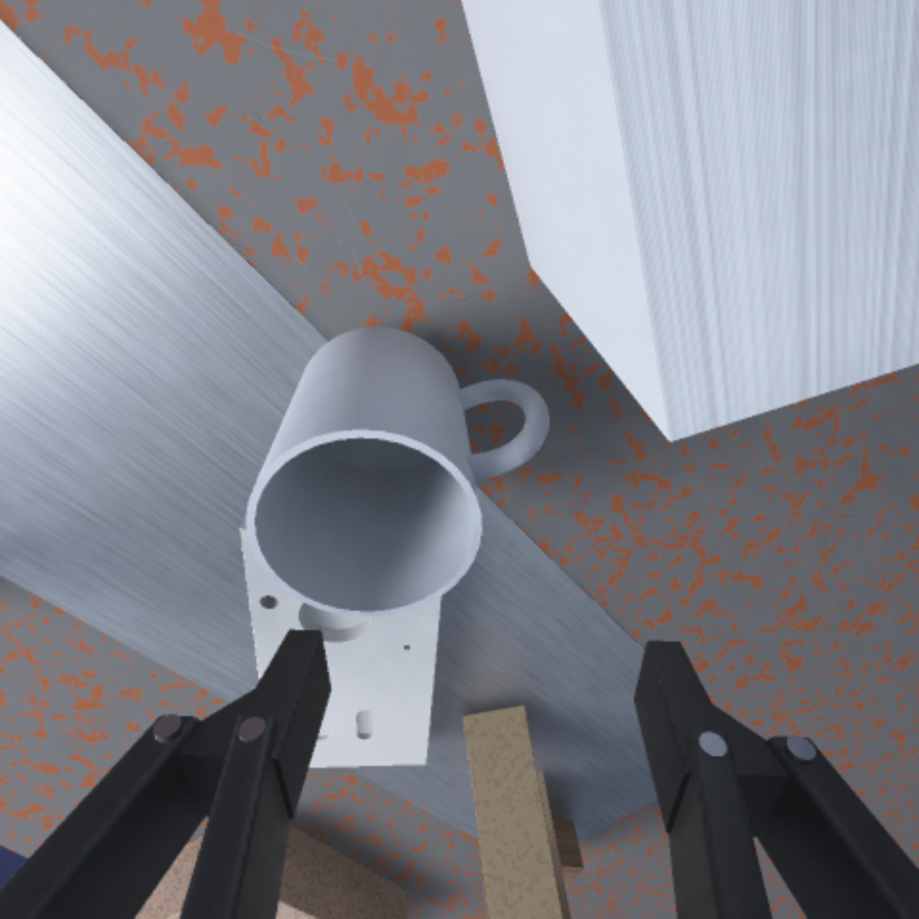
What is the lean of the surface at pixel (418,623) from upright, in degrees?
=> 90
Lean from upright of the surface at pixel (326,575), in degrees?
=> 0
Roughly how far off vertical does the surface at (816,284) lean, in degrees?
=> 90
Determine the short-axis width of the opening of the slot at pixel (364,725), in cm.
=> 1.1
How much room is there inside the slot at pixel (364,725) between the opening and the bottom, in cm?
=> 0.4
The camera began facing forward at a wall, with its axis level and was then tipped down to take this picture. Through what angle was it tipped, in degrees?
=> 59
